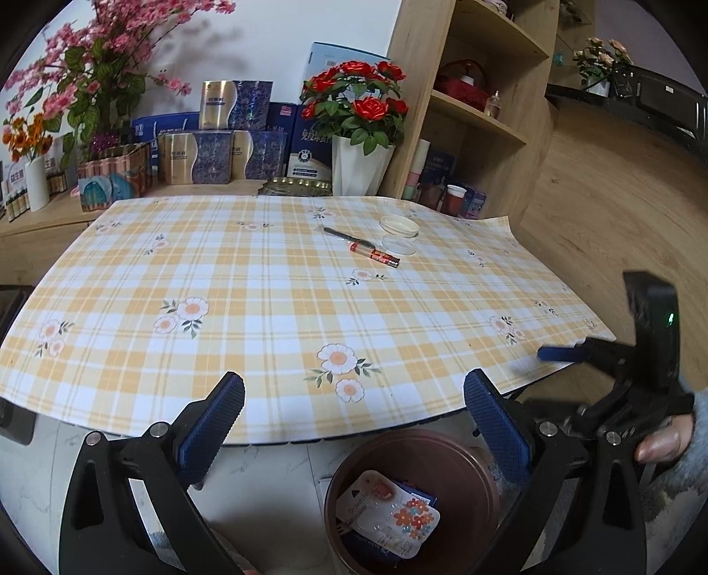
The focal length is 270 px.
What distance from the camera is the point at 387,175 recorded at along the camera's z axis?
0.748m

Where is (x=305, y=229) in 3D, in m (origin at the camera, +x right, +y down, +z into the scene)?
(-0.085, -0.118, 0.486)

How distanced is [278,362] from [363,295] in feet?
0.509

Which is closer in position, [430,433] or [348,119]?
[430,433]

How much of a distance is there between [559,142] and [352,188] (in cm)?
77.3

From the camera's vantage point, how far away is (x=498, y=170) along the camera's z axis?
2.682ft

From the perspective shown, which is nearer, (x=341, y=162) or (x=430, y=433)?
(x=430, y=433)

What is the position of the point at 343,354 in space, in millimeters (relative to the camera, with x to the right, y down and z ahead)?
(-9, 61, 274)

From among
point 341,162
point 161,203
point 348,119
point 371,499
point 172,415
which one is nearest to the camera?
point 172,415

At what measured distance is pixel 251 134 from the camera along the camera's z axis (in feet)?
2.232

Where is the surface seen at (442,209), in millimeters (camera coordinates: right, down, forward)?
(305, -286, 855)

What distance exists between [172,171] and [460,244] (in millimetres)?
847

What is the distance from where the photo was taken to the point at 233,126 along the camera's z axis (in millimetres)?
646

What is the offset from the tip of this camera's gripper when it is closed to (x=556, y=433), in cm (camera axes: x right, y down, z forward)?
(6.2, 0.8, -7.4)

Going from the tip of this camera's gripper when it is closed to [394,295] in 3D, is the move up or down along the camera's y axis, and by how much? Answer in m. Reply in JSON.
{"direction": "up", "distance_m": 0.033}

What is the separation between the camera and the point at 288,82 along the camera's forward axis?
717mm

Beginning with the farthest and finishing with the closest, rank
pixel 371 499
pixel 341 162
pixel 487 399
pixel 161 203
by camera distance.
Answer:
pixel 341 162 > pixel 161 203 > pixel 371 499 > pixel 487 399

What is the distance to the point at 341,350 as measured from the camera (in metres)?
0.279

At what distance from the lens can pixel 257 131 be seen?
2.227 ft

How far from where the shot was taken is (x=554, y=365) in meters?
0.326

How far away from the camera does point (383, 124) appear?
57.7 centimetres

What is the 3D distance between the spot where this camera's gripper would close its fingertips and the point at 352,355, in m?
0.148

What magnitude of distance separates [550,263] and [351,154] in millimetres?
737

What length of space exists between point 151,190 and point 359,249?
671mm

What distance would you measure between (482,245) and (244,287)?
2.001 ft

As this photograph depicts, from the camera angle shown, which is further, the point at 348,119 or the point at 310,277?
the point at 348,119

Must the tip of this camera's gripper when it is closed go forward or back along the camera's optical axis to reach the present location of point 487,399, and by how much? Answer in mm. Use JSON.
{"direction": "back", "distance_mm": 45}
